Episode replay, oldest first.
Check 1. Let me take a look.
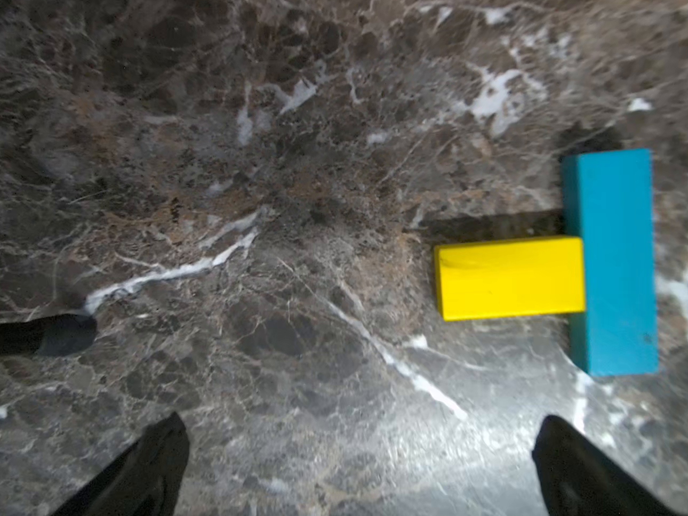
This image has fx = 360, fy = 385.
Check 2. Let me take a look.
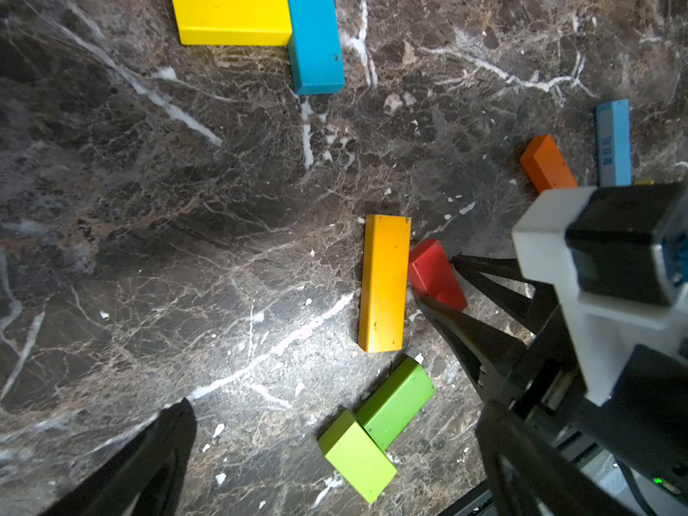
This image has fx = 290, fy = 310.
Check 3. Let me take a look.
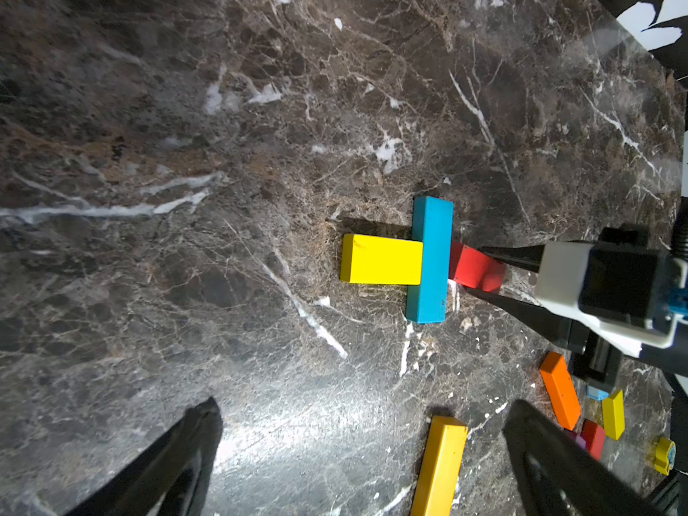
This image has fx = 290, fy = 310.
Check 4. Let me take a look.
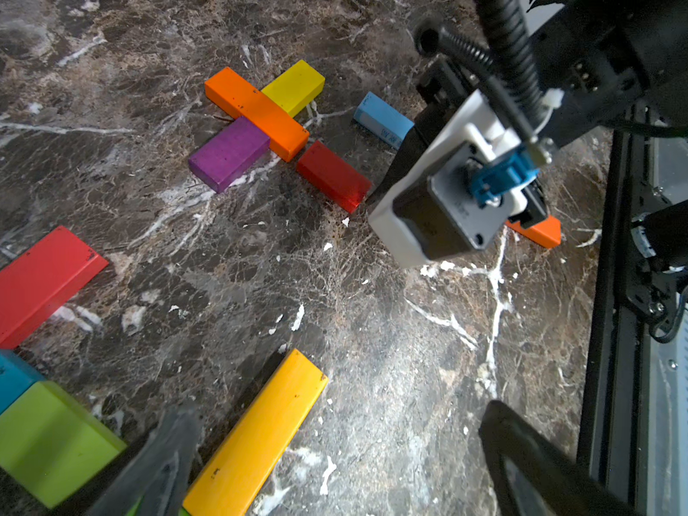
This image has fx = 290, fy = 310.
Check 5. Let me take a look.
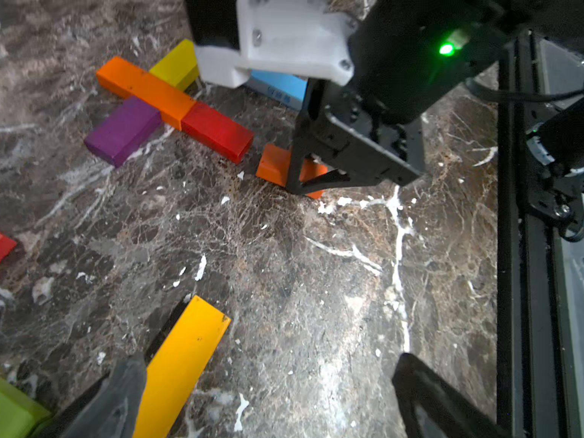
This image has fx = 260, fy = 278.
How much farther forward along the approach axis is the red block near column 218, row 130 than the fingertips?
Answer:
178 mm
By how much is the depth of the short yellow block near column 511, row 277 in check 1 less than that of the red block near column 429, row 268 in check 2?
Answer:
61 mm
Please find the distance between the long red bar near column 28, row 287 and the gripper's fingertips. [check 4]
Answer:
180 mm
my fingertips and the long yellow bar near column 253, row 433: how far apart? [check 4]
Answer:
94 mm
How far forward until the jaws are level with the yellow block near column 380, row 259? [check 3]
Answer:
111 mm
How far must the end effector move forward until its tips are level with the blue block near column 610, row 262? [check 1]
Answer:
67 mm
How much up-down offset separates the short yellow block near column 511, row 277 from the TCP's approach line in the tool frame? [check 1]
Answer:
1 mm up
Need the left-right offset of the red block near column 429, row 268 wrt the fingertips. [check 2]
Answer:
74 mm to the right
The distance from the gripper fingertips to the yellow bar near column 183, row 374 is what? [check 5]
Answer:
84 mm
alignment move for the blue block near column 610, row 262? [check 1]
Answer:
108 mm to the right, 8 mm up
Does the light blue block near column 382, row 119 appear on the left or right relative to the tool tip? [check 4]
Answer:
right
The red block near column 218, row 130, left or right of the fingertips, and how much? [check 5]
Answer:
42 mm to the left
